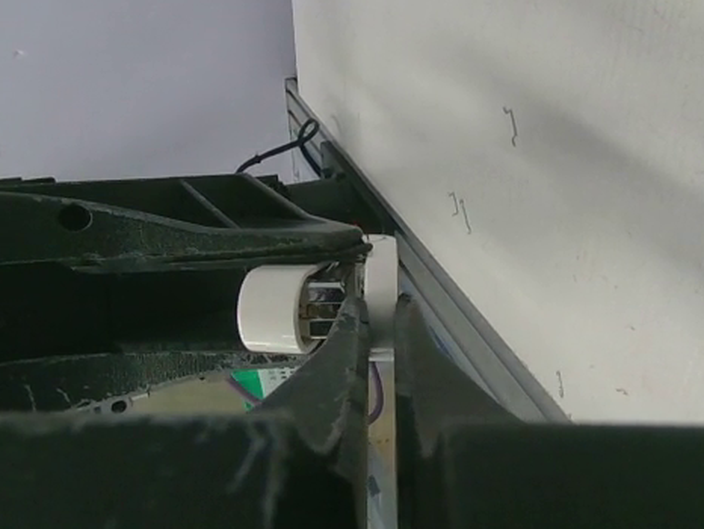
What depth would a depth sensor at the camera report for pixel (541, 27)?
around 9.1 inches
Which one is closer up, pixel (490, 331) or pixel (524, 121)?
pixel (524, 121)
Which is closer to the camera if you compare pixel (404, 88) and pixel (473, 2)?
pixel (473, 2)
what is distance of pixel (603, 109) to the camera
around 8.1 inches
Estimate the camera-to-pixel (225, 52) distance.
around 29.7 inches
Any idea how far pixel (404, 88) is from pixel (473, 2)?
around 4.5 inches
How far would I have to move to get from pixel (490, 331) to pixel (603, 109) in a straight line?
around 6.4 inches
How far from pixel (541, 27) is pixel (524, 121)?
around 1.6 inches
